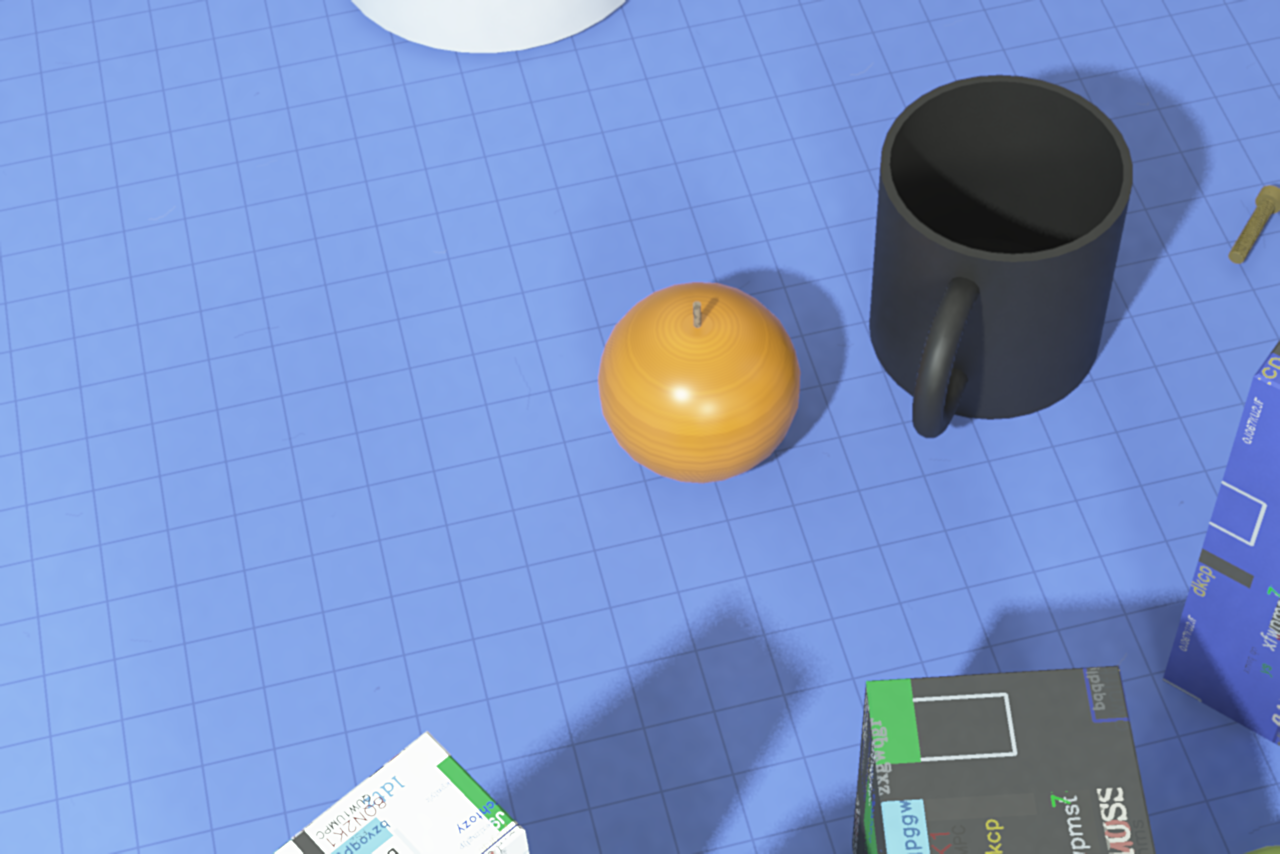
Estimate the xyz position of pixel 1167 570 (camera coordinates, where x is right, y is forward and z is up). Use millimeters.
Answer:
(167, 723, -46)

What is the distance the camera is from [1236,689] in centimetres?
67.8

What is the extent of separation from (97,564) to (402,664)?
0.358 ft

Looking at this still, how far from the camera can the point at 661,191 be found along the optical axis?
825mm

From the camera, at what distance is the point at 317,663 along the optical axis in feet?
2.35

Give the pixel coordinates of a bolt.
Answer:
(1256, 222)

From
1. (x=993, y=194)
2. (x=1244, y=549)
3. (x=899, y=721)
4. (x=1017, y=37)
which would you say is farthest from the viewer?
(x=1017, y=37)

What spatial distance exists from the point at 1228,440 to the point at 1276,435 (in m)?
0.17

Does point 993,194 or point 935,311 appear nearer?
point 935,311

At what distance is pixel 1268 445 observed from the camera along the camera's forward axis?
1.932ft

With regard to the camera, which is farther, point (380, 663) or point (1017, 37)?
point (1017, 37)

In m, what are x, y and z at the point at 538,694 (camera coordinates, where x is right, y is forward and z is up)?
(-0.031, 0.706, -0.083)

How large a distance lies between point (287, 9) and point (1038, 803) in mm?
472

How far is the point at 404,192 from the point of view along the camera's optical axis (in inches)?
32.65

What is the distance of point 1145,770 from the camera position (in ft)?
2.24

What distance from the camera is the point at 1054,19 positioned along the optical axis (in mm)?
868

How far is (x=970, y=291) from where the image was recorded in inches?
27.60

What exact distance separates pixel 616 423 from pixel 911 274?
0.10 meters
